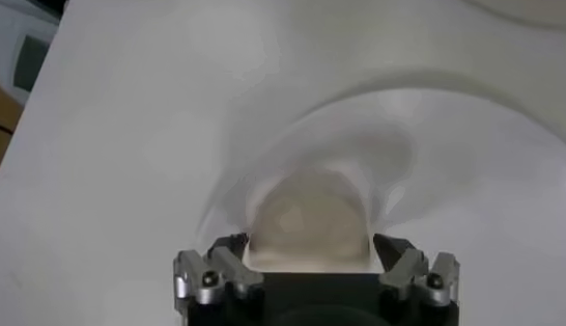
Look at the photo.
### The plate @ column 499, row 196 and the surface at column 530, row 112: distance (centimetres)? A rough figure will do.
~7cm

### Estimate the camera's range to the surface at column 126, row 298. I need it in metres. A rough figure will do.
~0.25m

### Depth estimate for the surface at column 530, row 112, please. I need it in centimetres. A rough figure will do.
~25cm

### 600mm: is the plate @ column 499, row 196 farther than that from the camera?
no

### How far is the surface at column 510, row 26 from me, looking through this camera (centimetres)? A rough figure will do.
~25cm

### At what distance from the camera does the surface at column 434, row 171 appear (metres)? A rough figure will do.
~0.24m

